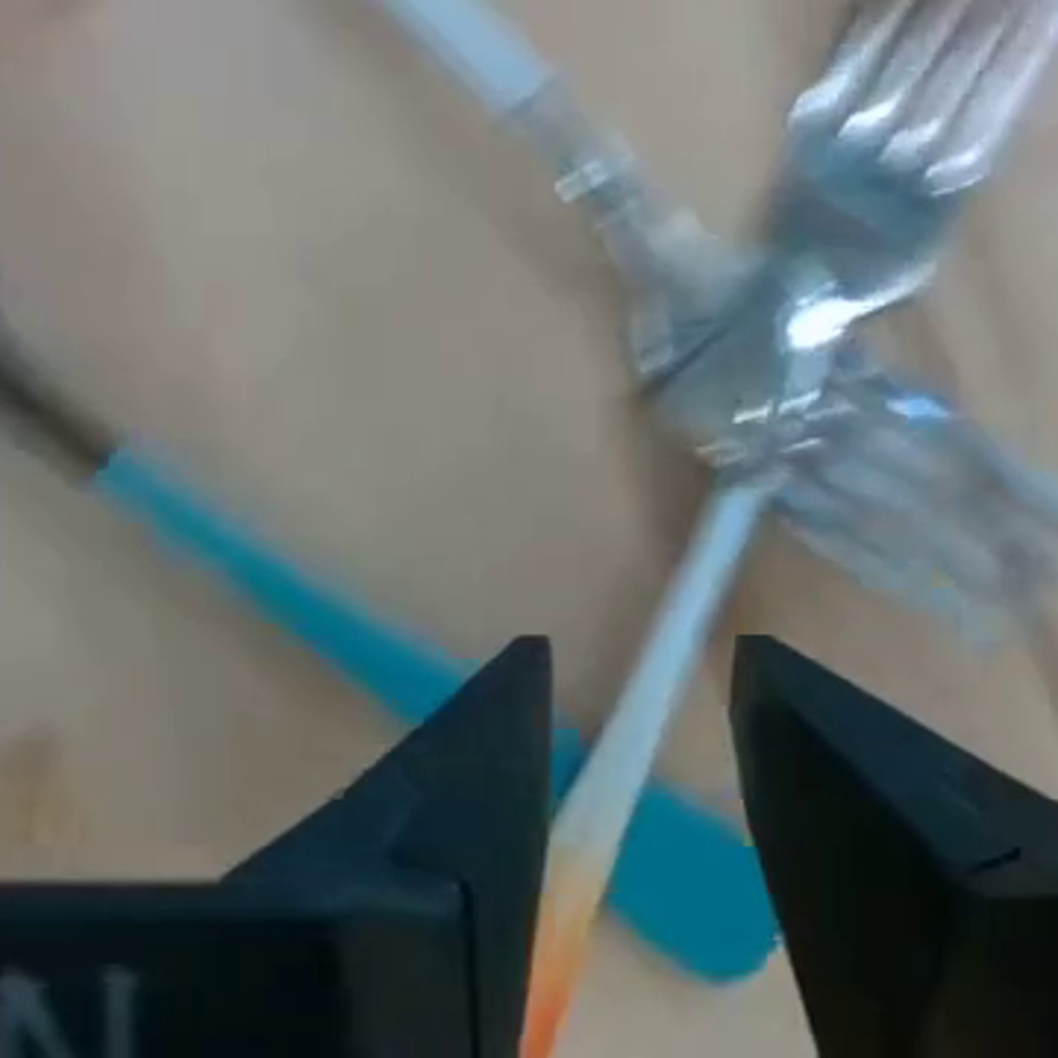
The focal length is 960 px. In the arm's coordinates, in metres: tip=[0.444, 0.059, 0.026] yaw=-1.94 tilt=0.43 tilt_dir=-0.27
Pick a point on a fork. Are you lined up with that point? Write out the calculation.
Fork: at (903, 121)
Going straight down, the gripper lands at: (657, 665)
Offset right in the image ≈ 0.035 m
Offset up in the image ≈ 0.078 m
Image right, in the arm's axes = (cos(yaw), sin(yaw)) = (cos(-1.94), sin(-1.94)) = (-0.361, -0.933)
Image up, in the arm's axes = (-sin(yaw), cos(yaw)) = (0.933, -0.361)
Move = offset right × image right + offset up × image up = 0.035 × (-0.361, -0.933) + 0.078 × (0.933, -0.361) = (0.060, -0.061) m
New position = tip + move = (0.444, 0.059) + (0.060, -0.061) = (0.504, -0.002) m
Length of the move = √(0.060² + (-0.061)²) = 0.086 m
Lined up (within 0.02 m)? 0.086 ≥ 0.02, so no
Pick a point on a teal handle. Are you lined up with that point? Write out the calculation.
Teal handle: at (686, 894)
Going straight down, the gripper lands at: (657, 665)
Offset right in the image ≈ 0.005 m
Offset up in the image ≈ -0.031 m
Image right, in the arm's axes = (cos(yaw), sin(yaw)) = (cos(-1.94), sin(-1.94)) = (-0.361, -0.933)
Image up, in the arm's axes = (-sin(yaw), cos(yaw)) = (0.933, -0.361)
Move = offset right × image right + offset up × image up = 0.005 × (-0.361, -0.933) + (-0.031) × (0.933, -0.361) = (-0.031, 0.007) m
New position = tip + move = (0.444, 0.059) + (-0.031, 0.007) = (0.413, 0.066) m
Length of the move = √((-0.031)² + 0.007²) = 0.032 m
Lined up (within 0.02 m)? 0.032 ≥ 0.02, so no
